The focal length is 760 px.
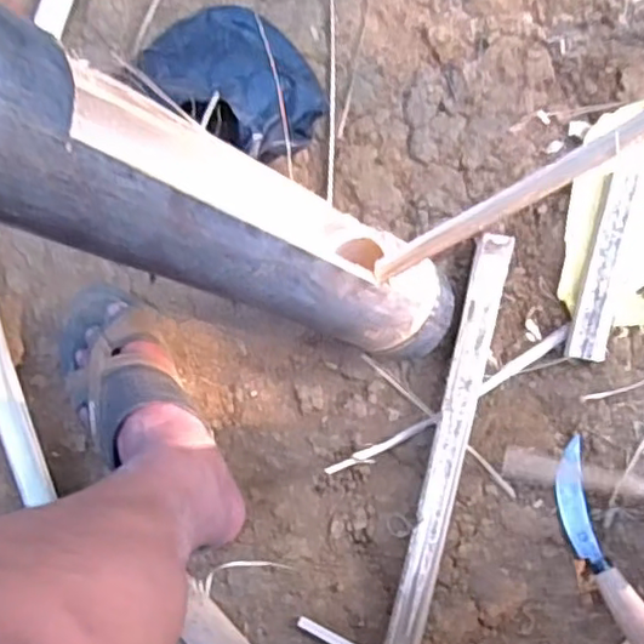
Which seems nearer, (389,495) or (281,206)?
(281,206)

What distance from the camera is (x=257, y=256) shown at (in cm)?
47.6

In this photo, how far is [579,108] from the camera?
0.715m

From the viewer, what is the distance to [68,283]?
80.0 centimetres

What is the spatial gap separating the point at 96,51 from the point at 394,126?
325 mm

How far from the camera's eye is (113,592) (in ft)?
1.324

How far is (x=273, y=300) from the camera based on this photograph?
1.713 ft

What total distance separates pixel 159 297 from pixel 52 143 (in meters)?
0.416

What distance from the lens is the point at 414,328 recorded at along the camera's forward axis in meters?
0.631

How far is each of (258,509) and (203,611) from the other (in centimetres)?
10.8

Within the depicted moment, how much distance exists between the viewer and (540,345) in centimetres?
68.1

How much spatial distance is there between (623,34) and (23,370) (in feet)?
2.132

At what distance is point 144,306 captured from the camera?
0.766 metres

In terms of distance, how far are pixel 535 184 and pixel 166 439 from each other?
0.352 m

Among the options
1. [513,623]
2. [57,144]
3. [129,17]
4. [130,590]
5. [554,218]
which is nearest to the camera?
[57,144]

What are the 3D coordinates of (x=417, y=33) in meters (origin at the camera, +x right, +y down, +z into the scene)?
(0.091, -0.260, 0.770)

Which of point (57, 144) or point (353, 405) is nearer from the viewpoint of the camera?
point (57, 144)

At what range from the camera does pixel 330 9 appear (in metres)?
0.790

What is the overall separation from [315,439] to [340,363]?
7.5 centimetres

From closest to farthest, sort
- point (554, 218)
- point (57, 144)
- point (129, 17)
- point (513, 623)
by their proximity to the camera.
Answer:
point (57, 144) → point (513, 623) → point (554, 218) → point (129, 17)

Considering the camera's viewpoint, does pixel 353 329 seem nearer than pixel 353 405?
Yes

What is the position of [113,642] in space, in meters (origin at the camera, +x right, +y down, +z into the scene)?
(-0.112, 0.172, 0.387)

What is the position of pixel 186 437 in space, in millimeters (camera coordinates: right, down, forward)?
(-116, 102, 649)
